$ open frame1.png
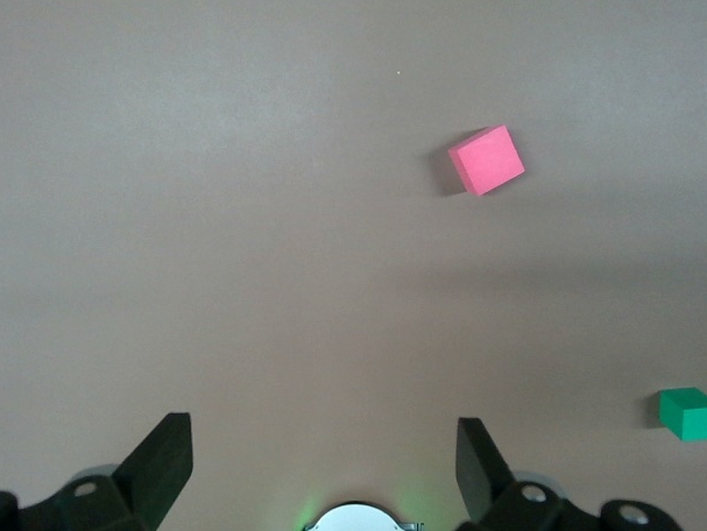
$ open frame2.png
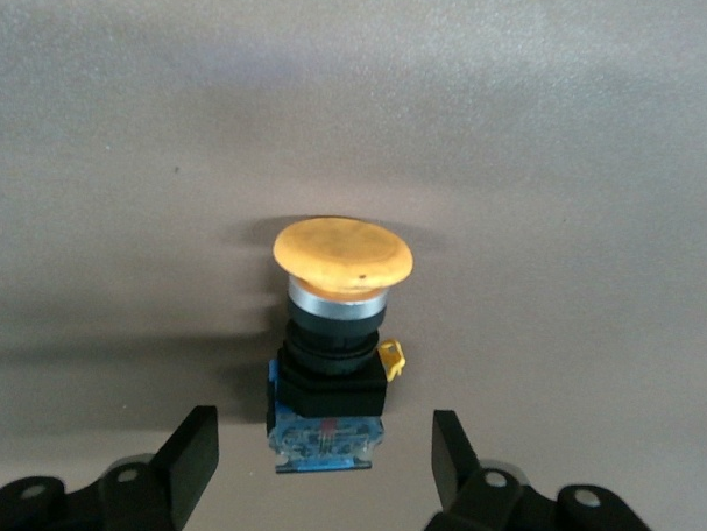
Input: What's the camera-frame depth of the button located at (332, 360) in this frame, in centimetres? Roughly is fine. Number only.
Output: 13
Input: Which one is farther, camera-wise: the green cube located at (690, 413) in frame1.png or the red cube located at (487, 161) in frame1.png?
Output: green cube
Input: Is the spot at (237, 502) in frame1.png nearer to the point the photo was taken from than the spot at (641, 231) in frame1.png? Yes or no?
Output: No
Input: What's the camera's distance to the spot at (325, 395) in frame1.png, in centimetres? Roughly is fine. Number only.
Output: 66
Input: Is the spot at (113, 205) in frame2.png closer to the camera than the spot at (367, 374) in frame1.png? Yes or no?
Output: Yes
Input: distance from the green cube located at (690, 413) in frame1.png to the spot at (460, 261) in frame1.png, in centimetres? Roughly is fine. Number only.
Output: 37
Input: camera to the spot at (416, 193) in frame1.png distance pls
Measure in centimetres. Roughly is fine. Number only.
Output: 58
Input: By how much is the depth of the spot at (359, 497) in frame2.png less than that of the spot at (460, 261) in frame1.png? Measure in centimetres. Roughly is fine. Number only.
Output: 41
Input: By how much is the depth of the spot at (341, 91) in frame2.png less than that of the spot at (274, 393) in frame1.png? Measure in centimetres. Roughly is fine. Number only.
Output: 54
